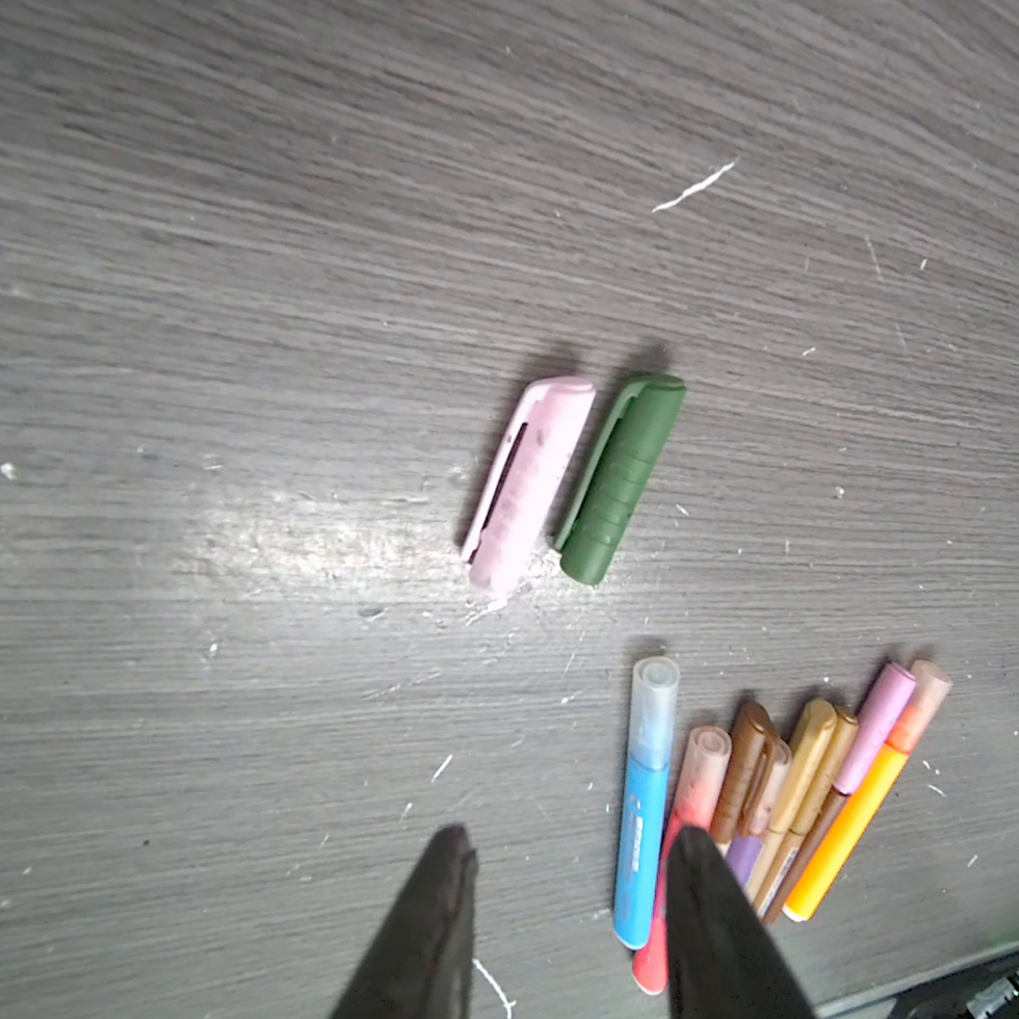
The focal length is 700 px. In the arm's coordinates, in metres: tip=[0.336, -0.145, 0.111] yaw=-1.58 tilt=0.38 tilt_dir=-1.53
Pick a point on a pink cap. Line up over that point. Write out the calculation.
Pink cap: at (527, 482)
Where the gripper would land: (408, 517)
Error right in the picture ≈ 0.028 m
Error up in the picture ≈ 0.009 m
Picture right, in the arm's axes = (cos(yaw), sin(yaw)) = (cos(-1.58), sin(-1.58)) = (-0.009, -1.000)
Picture up, in the arm's axes = (-sin(yaw), cos(yaw)) = (1.000, -0.009)
Move = error right × picture right + error up × picture up = 0.028 × (-0.009, -1.000) + 0.009 × (1.000, -0.009) = (0.009, -0.028) m
Target = tip + move = (0.336, -0.145) + (0.009, -0.028) = (0.345, -0.173) m
Length of the move = √(0.009² + (-0.028)²) = 0.029 m
Lined up already (within 0.02 m)? 0.029 ≥ 0.02, so no
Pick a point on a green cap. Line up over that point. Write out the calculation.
Green cap: at (619, 477)
Where the gripper would land: (408, 517)
Error right in the picture ≈ 0.054 m
Error up in the picture ≈ 0.005 m
Picture right, in the arm's axes = (cos(yaw), sin(yaw)) = (cos(-1.58), sin(-1.58)) = (-0.009, -1.000)
Picture up, in the arm's axes = (-sin(yaw), cos(yaw)) = (1.000, -0.009)
Move = error right × picture right + error up × picture up = 0.054 × (-0.009, -1.000) + 0.005 × (1.000, -0.009) = (0.005, -0.054) m
Target = tip + move = (0.336, -0.145) + (0.005, -0.054) = (0.341, -0.199) m
Length of the move = √(0.005² + (-0.054)²) = 0.054 m
Lined up already (within 0.02 m)? 0.054 ≥ 0.02, so no
